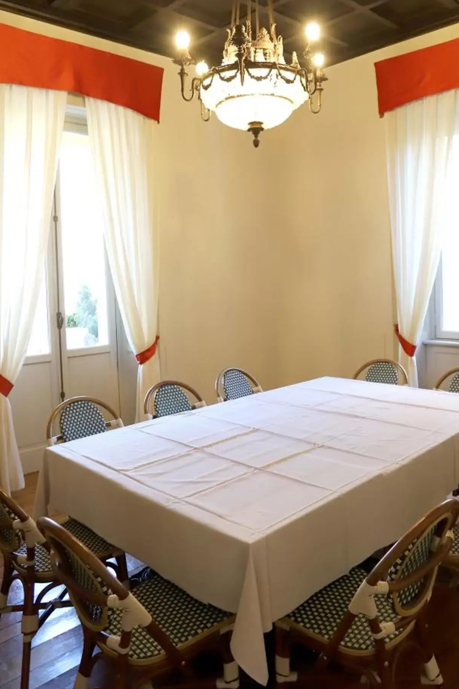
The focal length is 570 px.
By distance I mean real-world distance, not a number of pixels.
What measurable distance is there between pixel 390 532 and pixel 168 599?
2.68ft

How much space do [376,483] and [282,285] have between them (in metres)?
3.88

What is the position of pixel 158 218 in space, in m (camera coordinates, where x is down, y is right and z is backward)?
(-1.07, -0.59, -4.78)

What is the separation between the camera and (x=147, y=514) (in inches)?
78.1

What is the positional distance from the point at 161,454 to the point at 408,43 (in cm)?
396

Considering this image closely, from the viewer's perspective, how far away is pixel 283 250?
5.68 metres

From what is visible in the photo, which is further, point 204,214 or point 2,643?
point 204,214

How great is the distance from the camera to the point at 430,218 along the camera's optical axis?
433cm

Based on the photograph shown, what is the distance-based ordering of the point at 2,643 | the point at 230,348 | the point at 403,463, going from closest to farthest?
the point at 403,463, the point at 2,643, the point at 230,348

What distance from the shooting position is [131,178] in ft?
14.8

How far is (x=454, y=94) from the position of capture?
4.08m

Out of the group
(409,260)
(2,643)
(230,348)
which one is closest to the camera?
(2,643)

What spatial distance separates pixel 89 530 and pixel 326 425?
1.13 metres

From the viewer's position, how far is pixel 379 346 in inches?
194

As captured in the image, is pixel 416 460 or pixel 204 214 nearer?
pixel 416 460

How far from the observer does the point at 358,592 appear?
1.56m

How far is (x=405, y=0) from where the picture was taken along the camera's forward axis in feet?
13.1

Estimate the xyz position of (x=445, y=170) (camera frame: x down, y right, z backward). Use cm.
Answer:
(-136, 169, -421)

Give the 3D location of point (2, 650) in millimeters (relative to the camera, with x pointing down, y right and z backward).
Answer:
(1244, -922, -2532)

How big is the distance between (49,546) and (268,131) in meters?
4.82

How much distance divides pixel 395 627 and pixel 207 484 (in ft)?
2.48

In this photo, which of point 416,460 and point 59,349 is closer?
point 416,460

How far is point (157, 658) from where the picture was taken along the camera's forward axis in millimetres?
1722
